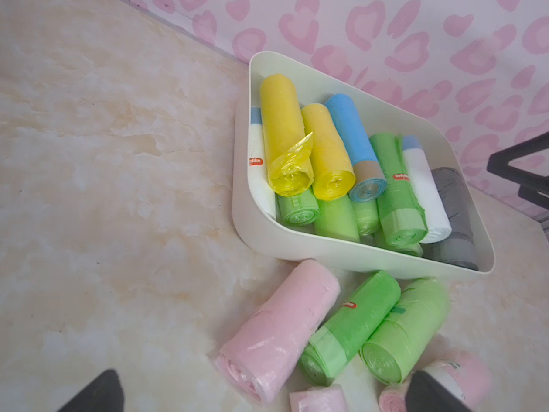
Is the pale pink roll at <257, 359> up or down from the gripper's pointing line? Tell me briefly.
Shift down.
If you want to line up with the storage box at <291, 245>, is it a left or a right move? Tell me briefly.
Right, I think.
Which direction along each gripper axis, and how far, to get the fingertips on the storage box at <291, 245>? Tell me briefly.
Shift 1.1 inches right, 2.6 inches down and 7.5 inches forward.
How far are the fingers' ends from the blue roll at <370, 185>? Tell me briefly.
About 11.6 inches straight-line.
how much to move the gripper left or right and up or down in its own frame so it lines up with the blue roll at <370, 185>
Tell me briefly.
Go 5.0 inches right and 1.4 inches down.
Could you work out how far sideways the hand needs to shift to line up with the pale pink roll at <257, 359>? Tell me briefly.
Looks like 0.2 inches left.
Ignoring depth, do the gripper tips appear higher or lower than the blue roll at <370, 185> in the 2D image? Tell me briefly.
The gripper tips are lower in the 2D image.
